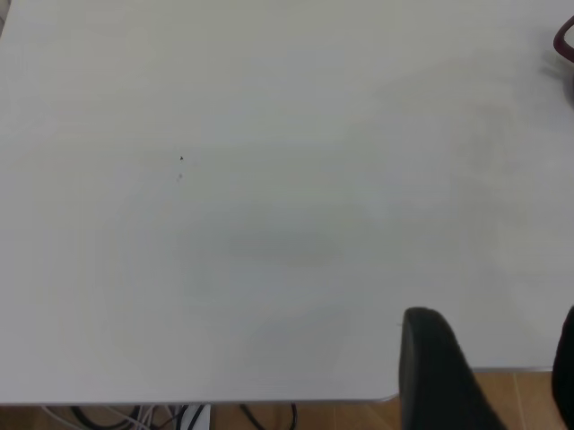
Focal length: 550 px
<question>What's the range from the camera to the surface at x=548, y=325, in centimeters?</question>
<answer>about 47.1 cm</answer>
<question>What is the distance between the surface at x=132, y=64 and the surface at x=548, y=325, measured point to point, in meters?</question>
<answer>about 0.487 m</answer>
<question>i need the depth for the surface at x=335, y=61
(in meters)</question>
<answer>about 0.601 m</answer>
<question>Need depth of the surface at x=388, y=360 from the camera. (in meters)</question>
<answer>about 0.459 m</answer>
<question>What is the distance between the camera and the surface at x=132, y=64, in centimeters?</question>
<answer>about 60.1 cm</answer>
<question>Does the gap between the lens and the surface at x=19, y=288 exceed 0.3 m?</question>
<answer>yes</answer>
